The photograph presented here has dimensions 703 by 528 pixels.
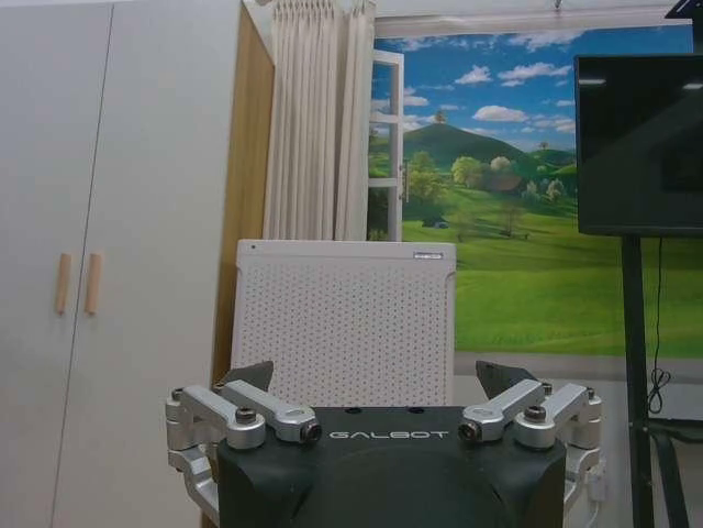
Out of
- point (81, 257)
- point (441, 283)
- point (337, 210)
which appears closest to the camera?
point (441, 283)

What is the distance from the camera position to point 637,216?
4.193 feet

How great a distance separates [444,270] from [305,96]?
2.956 ft

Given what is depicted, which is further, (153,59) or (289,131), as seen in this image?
(289,131)

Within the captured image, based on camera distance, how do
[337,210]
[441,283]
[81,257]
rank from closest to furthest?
[441,283]
[81,257]
[337,210]

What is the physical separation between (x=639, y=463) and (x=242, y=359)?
122.6 cm

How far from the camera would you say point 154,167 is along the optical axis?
3.951 feet

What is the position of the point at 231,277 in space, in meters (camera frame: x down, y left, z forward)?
(0.020, 0.336, 1.200)

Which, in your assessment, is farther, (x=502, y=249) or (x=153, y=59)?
(x=502, y=249)

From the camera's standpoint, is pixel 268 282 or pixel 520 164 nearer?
pixel 268 282

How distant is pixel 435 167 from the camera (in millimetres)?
1628

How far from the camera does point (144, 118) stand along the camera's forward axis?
1.227 m

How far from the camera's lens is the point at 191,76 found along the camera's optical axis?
122.9cm

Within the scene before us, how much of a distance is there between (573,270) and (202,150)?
50.74 inches

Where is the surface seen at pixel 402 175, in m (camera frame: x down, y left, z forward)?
(-0.360, -0.190, 1.639)

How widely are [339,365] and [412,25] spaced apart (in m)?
1.399

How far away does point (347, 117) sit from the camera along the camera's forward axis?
1.543 meters

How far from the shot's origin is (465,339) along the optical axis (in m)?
1.534

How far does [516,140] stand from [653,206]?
52.5cm

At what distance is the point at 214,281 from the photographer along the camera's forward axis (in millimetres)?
1145

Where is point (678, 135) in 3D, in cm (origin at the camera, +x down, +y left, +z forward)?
(-40.6, -98.0, 128.9)

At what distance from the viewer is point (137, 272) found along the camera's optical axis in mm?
1171

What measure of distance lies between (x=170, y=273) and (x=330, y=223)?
0.552 meters
